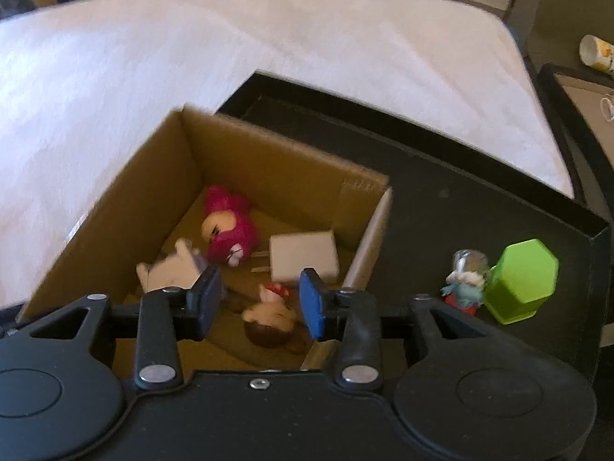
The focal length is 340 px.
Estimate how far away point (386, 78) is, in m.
0.353
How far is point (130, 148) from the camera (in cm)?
33.8
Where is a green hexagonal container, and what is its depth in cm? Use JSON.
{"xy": [520, 287], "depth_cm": 17.7}
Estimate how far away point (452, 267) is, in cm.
23.8
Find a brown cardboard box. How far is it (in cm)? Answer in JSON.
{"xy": [273, 159], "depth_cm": 21.3}
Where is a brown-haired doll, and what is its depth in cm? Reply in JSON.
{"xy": [273, 324], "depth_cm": 19.6}
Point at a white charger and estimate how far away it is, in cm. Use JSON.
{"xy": [302, 254], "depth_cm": 23.2}
